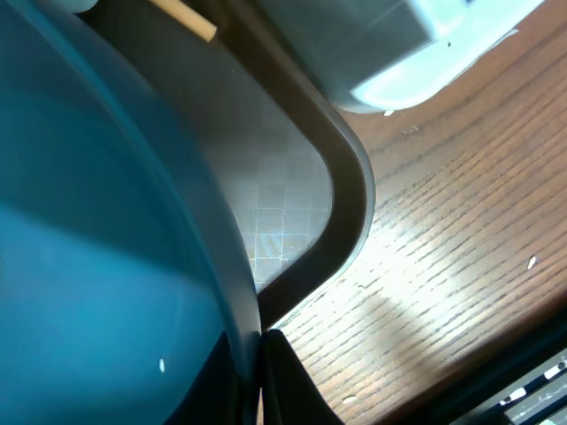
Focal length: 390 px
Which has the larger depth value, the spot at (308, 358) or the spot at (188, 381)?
the spot at (308, 358)
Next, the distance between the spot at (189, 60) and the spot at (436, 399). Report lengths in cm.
Best guess: 20.5cm.
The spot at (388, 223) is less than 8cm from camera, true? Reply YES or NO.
NO.
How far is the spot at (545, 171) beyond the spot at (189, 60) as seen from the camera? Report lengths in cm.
Around 3.3cm deeper.
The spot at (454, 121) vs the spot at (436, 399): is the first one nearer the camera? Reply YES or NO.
YES.
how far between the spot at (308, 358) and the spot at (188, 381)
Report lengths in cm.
About 9.1cm.
